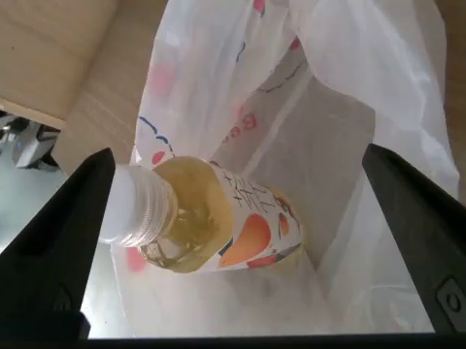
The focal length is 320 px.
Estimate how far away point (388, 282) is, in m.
0.181
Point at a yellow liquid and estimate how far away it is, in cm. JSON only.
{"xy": [197, 233], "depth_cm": 16.1}
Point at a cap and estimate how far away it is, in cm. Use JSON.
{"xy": [141, 205], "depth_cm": 13.5}
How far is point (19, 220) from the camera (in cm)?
191.7
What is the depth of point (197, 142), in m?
0.271
